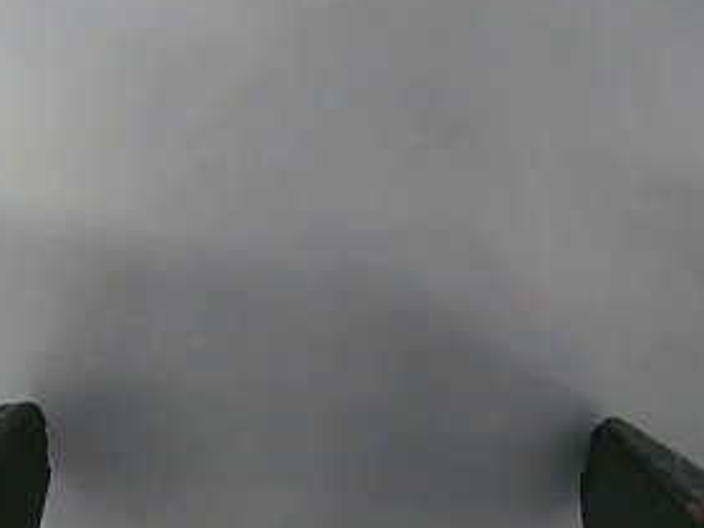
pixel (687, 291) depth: 14 centimetres
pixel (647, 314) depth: 14 centimetres
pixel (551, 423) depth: 15 centimetres
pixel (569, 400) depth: 15 centimetres
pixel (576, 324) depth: 14 centimetres
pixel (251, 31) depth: 13 centimetres
